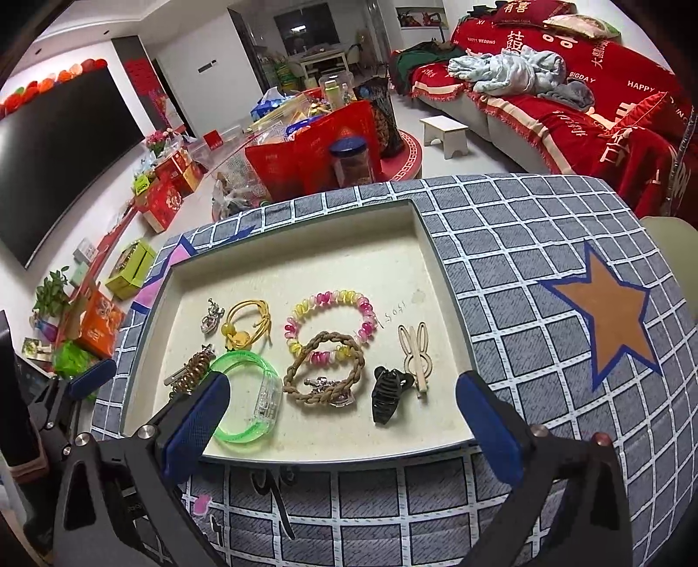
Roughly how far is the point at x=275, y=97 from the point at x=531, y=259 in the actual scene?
Roughly 100 cm in a straight line.

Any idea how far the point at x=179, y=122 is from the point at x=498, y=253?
It comes to 399 cm.

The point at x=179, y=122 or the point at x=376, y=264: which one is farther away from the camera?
The point at x=179, y=122 is further away.

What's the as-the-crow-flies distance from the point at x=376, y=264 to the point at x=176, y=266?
About 24 cm apart.

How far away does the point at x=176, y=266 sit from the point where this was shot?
28 cm.

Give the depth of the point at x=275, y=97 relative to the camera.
Looks like 77 cm.

